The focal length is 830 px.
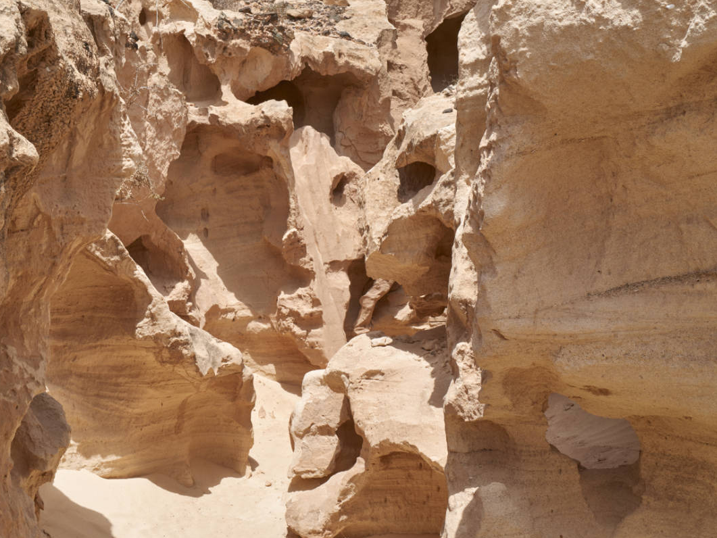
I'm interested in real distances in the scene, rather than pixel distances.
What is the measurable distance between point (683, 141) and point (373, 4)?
952cm

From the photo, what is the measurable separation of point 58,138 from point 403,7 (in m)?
9.70

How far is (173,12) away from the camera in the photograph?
29.0 ft

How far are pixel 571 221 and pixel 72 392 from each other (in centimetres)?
467

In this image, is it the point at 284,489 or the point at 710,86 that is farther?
the point at 284,489

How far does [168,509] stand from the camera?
6638 millimetres

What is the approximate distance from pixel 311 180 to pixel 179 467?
4.12 meters

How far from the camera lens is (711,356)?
10.7 ft

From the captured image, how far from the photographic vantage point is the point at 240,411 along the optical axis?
773 centimetres

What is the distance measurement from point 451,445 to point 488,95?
1.94 meters

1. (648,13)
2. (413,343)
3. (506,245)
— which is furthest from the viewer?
(413,343)

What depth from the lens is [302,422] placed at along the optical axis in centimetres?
664

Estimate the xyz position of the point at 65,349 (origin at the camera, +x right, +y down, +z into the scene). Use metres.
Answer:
(-2.46, 0.68, 6.74)

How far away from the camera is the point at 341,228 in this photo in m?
10.1

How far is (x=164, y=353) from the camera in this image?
6.70 meters

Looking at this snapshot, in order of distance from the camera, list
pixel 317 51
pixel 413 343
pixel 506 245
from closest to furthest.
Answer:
1. pixel 506 245
2. pixel 413 343
3. pixel 317 51

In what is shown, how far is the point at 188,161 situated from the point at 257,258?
4.73ft

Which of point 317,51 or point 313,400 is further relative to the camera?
point 317,51

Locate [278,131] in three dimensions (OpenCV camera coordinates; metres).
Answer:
(-0.94, -1.60, 9.50)

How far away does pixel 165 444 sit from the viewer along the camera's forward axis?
727cm

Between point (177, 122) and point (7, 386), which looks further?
point (177, 122)

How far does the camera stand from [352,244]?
997 centimetres

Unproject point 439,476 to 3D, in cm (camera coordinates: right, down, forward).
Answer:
(53, 139, 578)
